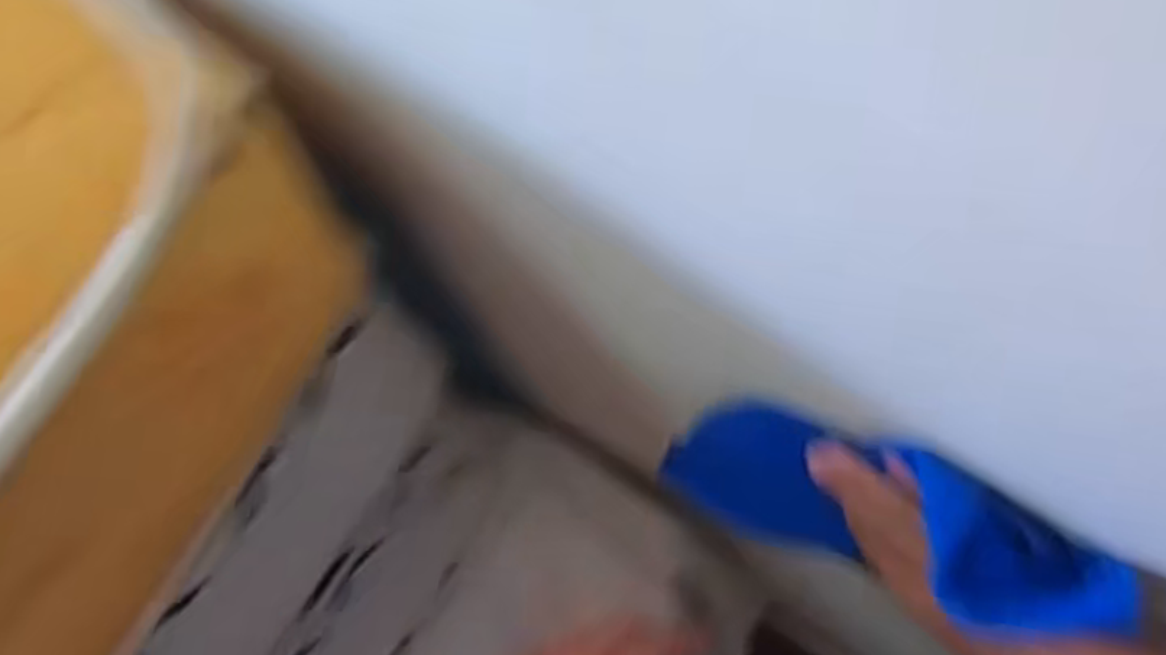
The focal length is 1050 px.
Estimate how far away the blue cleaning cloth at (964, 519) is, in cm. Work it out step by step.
Endpoints: (690, 428), (1140, 626)
True size: about 25.6 cm
Size in the image = sqrt((1140 - 690)^2 + (626 - 428)^2) = 492 px
Distance from the camera = focal length * true size / size in the image = 1050 * 25.6 / 492 = 54.6 cm
